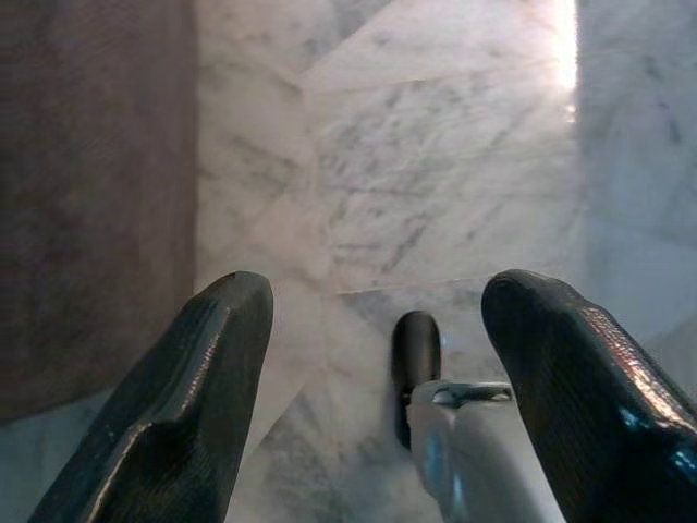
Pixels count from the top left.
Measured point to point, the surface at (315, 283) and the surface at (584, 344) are 62 cm apart.
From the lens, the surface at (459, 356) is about 65 cm away.
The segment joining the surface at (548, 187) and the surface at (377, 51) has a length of 34 cm.
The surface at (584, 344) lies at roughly 7 cm from the camera.
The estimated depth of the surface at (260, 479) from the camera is 66 cm.
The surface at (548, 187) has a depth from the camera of 66 cm.
